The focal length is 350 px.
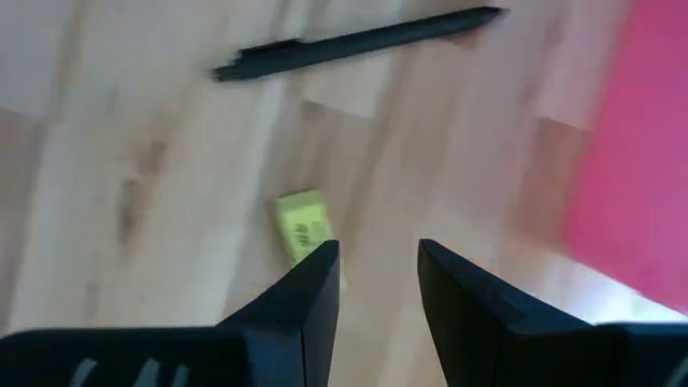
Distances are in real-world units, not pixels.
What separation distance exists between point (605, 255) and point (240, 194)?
0.208 metres

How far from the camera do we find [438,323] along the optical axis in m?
0.089

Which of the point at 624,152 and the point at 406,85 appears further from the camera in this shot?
the point at 624,152

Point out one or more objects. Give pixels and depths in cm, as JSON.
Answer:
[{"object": "pink bin", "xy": [636, 161], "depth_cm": 20.1}, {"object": "yellow-green eraser", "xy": [302, 225], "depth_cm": 16.6}]

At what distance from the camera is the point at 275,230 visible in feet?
0.559

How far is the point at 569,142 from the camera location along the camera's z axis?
0.635 ft

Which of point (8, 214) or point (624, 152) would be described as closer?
point (8, 214)

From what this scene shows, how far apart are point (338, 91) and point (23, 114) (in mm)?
137

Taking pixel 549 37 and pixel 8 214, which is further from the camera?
pixel 549 37

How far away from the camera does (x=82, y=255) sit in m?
0.157

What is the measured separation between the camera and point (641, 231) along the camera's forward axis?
0.672ft

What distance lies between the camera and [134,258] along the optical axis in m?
0.160

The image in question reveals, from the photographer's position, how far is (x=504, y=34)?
18.2 centimetres

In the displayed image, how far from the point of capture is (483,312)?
6.7cm

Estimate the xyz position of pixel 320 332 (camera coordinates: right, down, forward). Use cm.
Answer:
(-0.6, 2.8, 7.0)

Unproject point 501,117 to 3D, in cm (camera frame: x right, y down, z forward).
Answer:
(8.0, -4.1, 18.6)

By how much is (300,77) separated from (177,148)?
66 mm

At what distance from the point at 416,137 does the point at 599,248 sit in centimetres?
12.9
